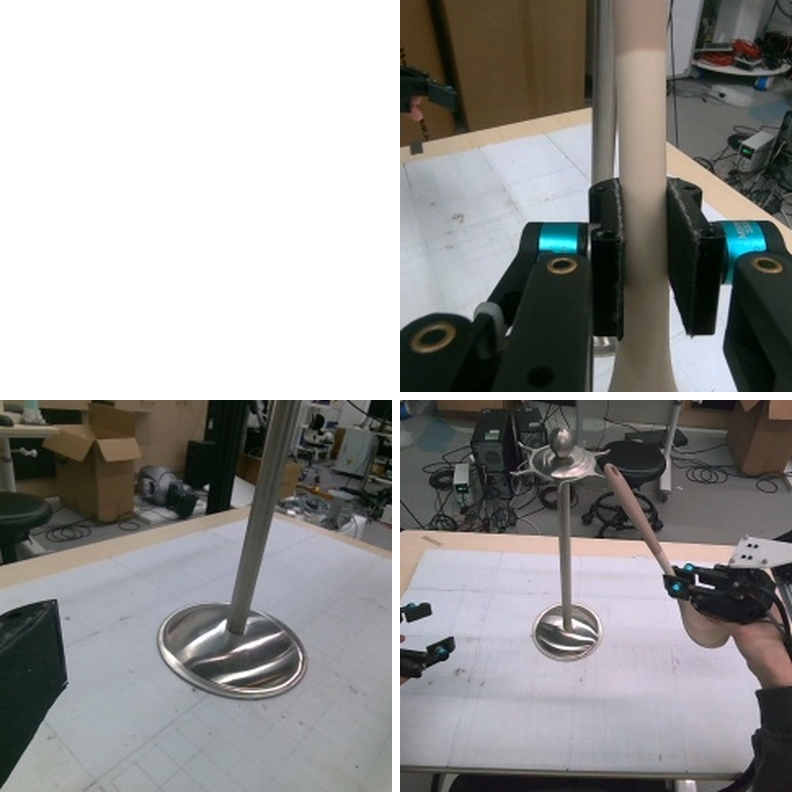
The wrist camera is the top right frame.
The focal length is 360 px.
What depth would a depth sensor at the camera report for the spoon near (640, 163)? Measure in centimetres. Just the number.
9.3
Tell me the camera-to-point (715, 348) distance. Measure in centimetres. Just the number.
35.4
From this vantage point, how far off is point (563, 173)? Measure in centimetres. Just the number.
59.7
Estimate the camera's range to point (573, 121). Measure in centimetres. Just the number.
77.8
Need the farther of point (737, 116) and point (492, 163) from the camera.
point (737, 116)
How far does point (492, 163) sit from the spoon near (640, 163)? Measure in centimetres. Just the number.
55.8
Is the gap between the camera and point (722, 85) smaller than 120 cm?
No
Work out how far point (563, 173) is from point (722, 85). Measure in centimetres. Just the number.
275.4
